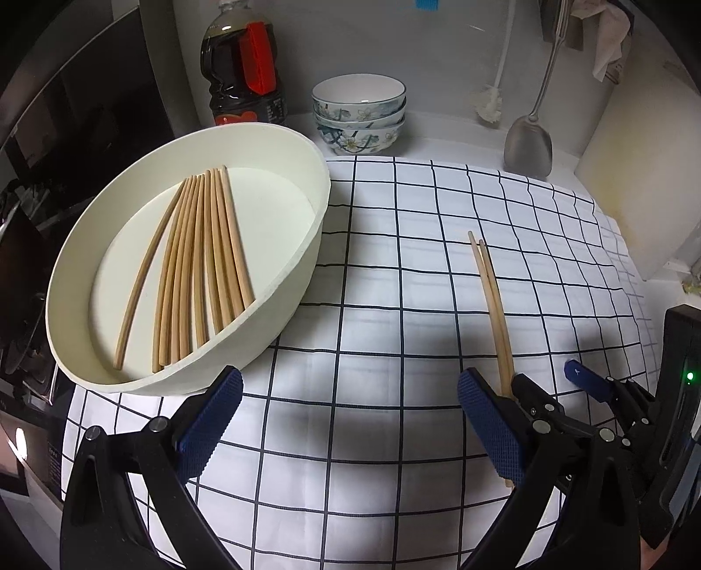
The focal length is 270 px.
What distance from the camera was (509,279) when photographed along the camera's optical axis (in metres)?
0.228

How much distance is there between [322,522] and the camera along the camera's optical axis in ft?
0.416

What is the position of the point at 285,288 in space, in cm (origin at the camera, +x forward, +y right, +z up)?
(13.7, -3.4, 0.3)

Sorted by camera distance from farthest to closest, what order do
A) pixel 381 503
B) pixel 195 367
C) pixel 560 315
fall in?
pixel 560 315, pixel 381 503, pixel 195 367

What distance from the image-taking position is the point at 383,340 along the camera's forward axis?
7.78 inches

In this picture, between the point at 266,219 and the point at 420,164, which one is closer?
the point at 266,219

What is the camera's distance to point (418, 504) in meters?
0.134

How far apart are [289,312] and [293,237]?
7.9 centimetres

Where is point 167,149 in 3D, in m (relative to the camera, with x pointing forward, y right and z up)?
(0.232, -0.219, 0.171)

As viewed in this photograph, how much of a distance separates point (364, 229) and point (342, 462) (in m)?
0.201

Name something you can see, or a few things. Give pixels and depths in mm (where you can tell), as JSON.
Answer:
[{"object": "white oval tray", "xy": [306, 245], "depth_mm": 140}, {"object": "white cutting board", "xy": [635, 184]}, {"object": "metal spatula", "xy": [528, 145], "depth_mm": 277}, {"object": "white brush", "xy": [490, 105], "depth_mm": 298}, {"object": "dark sauce bottle", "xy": [243, 70]}, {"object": "dark stove", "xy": [34, 219]}]

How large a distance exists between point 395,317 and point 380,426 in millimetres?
84

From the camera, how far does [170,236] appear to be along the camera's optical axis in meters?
0.216

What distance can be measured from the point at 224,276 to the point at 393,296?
0.447 ft

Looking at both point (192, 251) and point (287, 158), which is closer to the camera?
point (192, 251)

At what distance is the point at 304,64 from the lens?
0.275m

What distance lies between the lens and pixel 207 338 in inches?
6.75

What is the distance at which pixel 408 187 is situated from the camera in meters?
0.281
